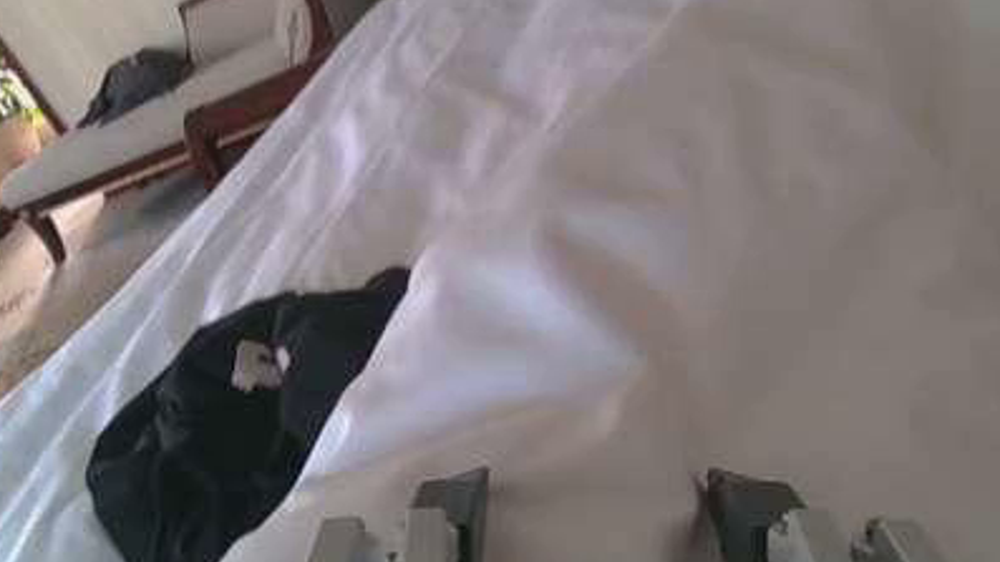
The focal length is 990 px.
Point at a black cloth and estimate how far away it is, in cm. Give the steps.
Pixel: (139, 79)
Opposite edges: (88, 103), (183, 56)
Apparent span = √((183 - 88)² + (103 - 56)²) = 106 px
Actual span ≈ 44.4 cm
Distance from the camera = focal length × actual span / apparent span = 990 × 44.4 / 106 = 414.7 cm
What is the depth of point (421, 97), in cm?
110.6
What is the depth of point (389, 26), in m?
1.592
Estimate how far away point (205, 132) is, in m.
2.033
